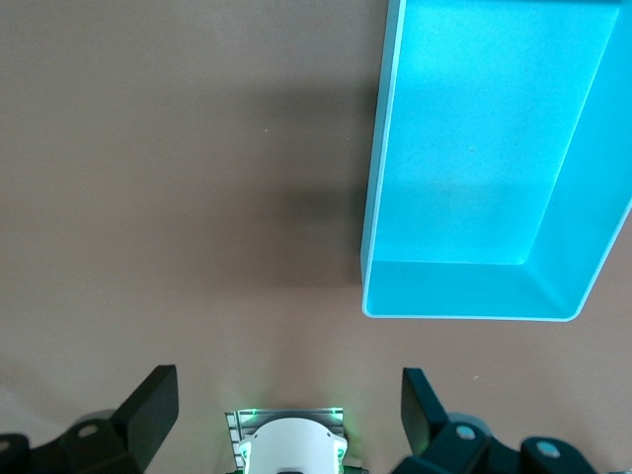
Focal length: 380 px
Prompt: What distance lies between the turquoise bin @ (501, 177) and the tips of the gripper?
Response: 378 mm

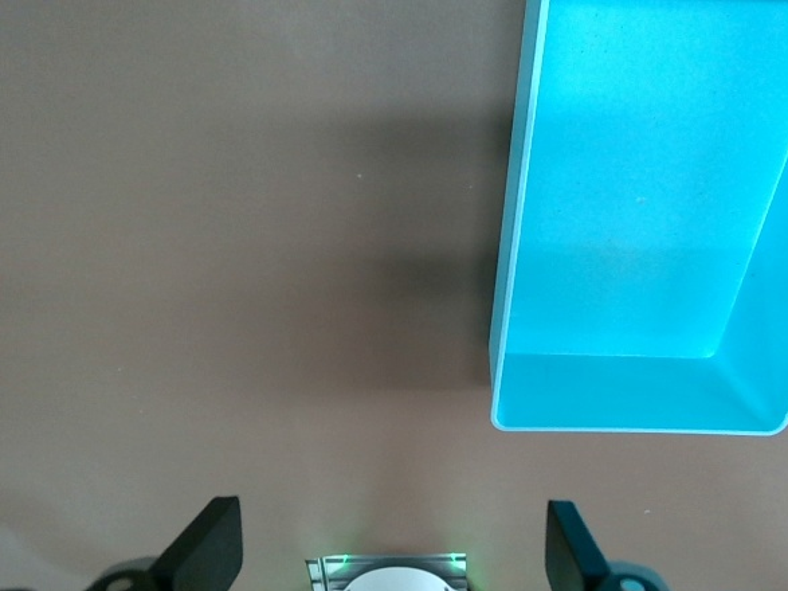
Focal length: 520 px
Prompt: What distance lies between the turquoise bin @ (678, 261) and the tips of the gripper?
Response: 380 mm

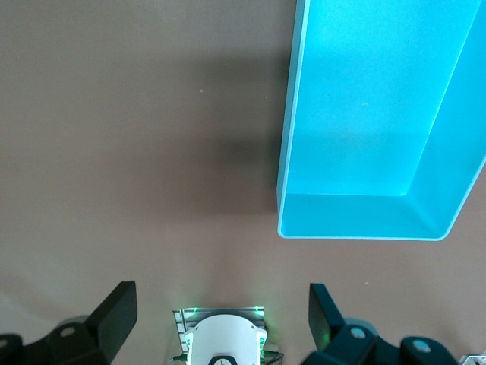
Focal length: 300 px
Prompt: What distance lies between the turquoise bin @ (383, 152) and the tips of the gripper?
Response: 378 mm

